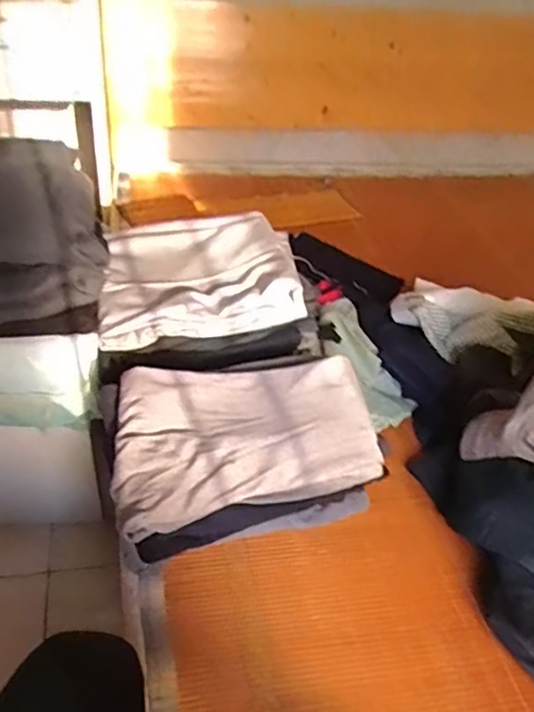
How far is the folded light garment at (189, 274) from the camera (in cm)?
104.4
